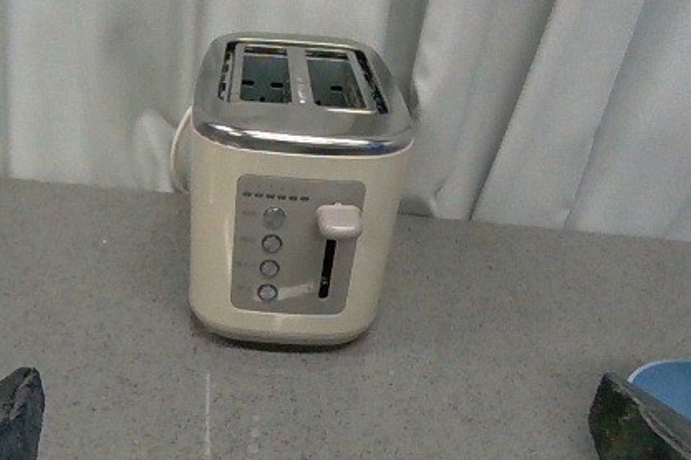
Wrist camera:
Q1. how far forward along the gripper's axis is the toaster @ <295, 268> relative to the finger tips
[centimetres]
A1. 32.3 centimetres

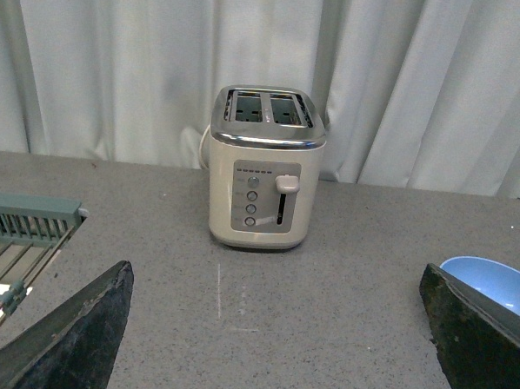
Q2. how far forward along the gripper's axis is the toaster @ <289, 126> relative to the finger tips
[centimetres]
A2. 35.7 centimetres

